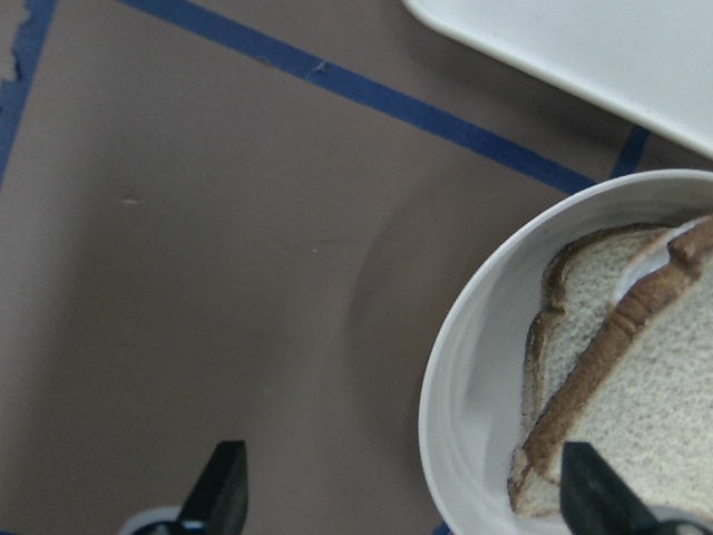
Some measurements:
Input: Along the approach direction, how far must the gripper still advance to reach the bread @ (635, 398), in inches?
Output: About 2.2 in, forward only.
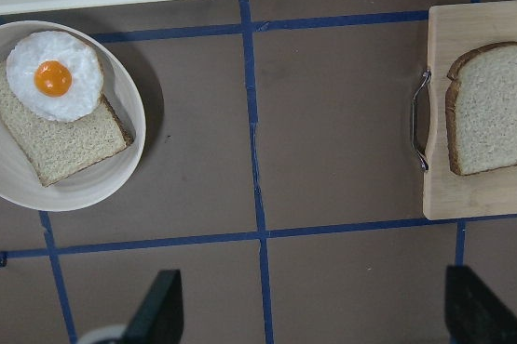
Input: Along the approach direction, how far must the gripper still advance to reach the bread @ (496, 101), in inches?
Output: About 11.7 in, forward only.
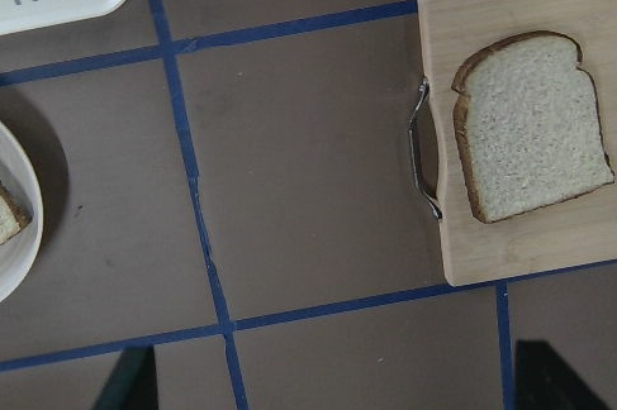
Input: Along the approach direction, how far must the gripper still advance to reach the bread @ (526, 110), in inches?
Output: About 11.1 in, forward only.
